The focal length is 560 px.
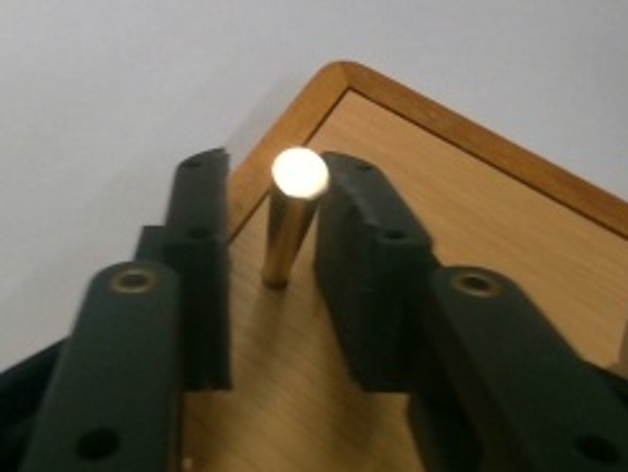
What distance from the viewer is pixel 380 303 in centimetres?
8.0

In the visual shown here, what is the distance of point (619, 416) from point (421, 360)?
2.5cm

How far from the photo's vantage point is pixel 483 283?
7.7cm

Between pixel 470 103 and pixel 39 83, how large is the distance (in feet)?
0.41

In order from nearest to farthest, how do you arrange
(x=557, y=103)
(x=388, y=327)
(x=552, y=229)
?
(x=388, y=327)
(x=552, y=229)
(x=557, y=103)

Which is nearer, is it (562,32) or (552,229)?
(552,229)

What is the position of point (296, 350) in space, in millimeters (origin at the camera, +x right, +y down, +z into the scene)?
(-4, 21, 104)

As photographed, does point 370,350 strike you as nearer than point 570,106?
Yes

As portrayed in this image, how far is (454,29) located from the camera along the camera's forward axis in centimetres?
18.4

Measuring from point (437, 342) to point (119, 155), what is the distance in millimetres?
101

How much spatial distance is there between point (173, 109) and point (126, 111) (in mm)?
13

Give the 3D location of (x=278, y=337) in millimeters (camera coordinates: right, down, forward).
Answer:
(-7, 19, 104)

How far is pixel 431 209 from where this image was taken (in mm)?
123

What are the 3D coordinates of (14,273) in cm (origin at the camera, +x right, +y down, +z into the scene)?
(-6.9, 0.9, 12.1)

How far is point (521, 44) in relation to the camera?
18.6 centimetres

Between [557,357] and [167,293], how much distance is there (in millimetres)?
45

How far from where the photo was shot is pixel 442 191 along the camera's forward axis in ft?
0.41

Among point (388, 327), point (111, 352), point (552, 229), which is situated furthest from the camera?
point (552, 229)

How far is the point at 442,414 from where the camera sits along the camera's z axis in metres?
0.07

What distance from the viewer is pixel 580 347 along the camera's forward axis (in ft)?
0.36

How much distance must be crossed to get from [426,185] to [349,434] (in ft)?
0.18

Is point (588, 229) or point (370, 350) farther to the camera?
point (588, 229)

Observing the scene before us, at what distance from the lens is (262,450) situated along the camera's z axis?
95 mm
